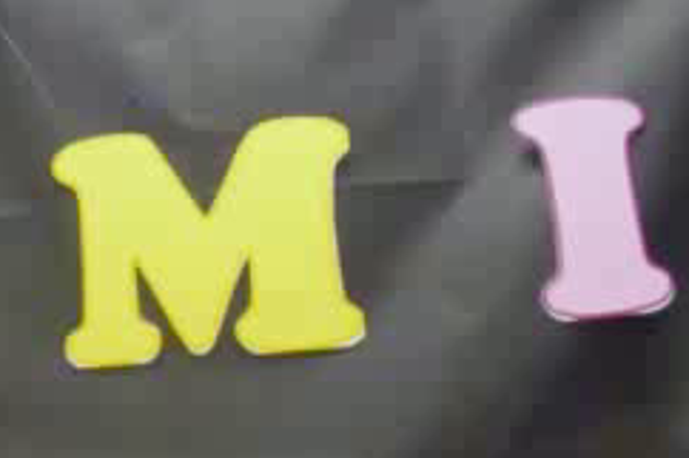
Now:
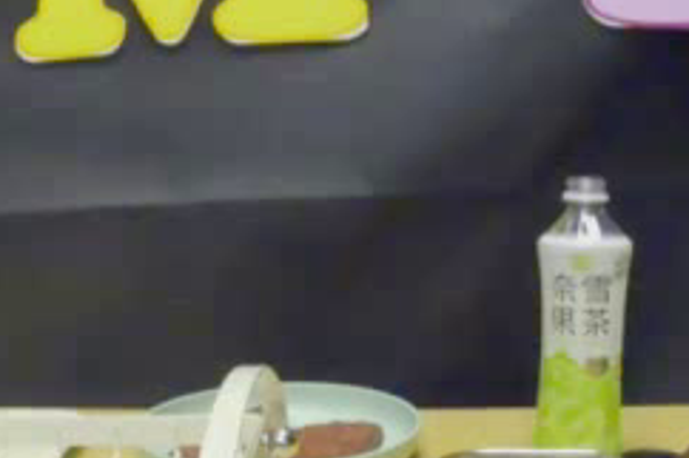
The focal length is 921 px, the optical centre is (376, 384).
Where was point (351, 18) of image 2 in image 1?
[350, 328]
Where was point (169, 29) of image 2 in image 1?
[198, 340]
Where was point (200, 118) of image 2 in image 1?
[229, 416]
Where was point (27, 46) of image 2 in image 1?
[75, 354]
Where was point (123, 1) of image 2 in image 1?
[157, 314]
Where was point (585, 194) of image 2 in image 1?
out of view
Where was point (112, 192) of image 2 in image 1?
out of view
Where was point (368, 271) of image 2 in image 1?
out of view
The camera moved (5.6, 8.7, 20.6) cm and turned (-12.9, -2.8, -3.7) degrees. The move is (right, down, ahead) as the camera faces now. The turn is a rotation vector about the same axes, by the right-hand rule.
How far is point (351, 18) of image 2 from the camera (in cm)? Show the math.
In image 1: (350, 328)
Lens distortion: too large to triangulate
Estimated depth ≈ 79.7 cm
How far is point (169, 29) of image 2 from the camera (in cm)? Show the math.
In image 1: (198, 340)
Lens distortion: too large to triangulate
Estimated depth ≈ 79.6 cm
